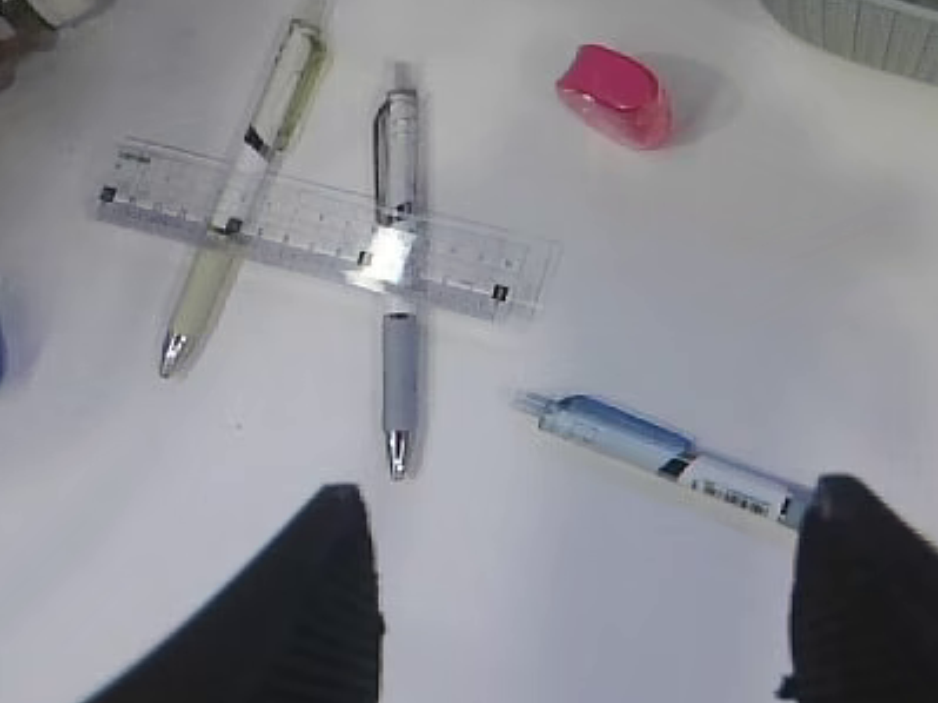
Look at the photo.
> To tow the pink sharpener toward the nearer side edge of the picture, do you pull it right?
yes
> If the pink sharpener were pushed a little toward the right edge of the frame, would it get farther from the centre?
yes
